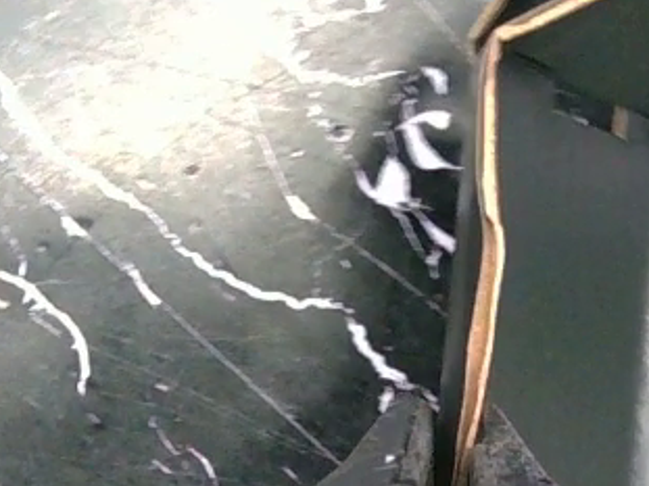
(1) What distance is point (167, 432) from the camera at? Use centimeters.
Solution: 17.9 cm
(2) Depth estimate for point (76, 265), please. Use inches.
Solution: 6.9 in
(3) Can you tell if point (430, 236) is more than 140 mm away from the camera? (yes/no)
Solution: yes
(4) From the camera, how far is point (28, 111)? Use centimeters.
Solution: 17.5 cm
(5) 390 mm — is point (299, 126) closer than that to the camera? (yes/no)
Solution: yes
